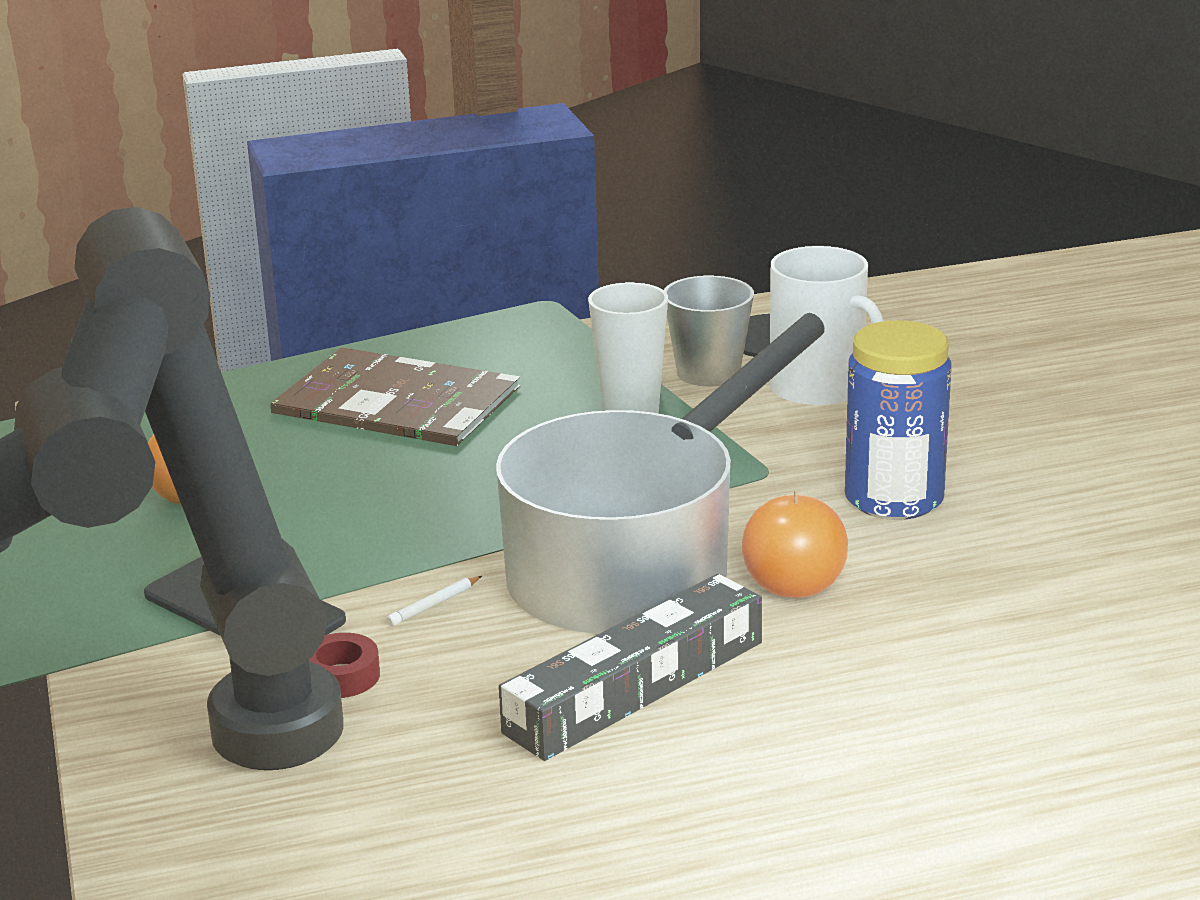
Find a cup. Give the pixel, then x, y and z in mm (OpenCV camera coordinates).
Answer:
[629,344], at (24, -87, 1727)

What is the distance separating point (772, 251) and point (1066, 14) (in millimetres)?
1025

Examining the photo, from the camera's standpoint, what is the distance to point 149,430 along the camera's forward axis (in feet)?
5.894

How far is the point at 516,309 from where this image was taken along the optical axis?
6.582 feet

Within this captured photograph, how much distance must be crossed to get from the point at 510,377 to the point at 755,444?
0.241m

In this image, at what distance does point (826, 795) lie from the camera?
1.316 metres

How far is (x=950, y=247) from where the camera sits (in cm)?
462.4

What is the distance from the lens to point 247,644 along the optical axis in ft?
4.299

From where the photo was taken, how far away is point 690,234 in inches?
186.42

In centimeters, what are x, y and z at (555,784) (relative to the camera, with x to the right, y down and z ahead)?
(-2.8, 21.3, 133.4)

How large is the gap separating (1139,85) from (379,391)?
353.2cm

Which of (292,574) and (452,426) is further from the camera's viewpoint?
(452,426)

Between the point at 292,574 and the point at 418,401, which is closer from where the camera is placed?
the point at 292,574

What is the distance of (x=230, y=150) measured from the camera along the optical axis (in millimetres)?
3461

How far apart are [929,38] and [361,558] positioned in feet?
13.202

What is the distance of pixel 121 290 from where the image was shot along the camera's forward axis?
1.182 metres

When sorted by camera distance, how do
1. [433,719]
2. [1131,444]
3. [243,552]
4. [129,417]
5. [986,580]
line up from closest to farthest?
1. [129,417]
2. [243,552]
3. [433,719]
4. [986,580]
5. [1131,444]

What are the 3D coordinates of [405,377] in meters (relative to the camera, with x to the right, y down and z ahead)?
(-0.173, -0.064, 1.855)
